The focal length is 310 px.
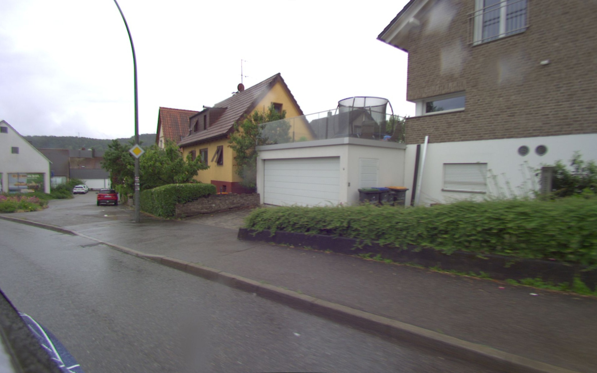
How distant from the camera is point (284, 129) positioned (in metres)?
15.6

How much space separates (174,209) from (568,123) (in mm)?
13371

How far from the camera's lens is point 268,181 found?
14.8m

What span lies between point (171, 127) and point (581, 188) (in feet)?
104

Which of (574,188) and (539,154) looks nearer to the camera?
(574,188)

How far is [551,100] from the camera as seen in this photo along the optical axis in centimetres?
876

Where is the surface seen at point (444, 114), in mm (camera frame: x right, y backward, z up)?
(5401, -11122, 2488)

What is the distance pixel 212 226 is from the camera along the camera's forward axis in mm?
10542

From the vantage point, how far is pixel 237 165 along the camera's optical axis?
16704 millimetres

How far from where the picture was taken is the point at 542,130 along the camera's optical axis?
8.93 meters

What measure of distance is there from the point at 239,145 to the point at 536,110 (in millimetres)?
11480

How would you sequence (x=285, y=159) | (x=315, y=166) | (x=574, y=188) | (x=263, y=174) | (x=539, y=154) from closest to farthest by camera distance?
(x=574, y=188)
(x=539, y=154)
(x=315, y=166)
(x=285, y=159)
(x=263, y=174)

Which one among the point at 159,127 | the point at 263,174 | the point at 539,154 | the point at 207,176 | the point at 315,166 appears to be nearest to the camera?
the point at 539,154

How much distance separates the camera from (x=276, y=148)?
13.7 meters

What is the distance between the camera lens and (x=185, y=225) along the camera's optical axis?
36.3 ft

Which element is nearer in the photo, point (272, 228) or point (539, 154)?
point (272, 228)

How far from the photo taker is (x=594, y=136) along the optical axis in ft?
26.6

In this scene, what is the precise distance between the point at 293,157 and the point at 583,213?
9.70 metres

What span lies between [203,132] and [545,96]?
1795 cm

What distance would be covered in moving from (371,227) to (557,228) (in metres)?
2.62

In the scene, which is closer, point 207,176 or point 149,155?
point 149,155

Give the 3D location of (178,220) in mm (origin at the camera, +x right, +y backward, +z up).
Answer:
(-4674, -12531, -1360)

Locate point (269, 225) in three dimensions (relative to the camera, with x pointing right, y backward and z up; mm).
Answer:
(-597, -7518, -944)
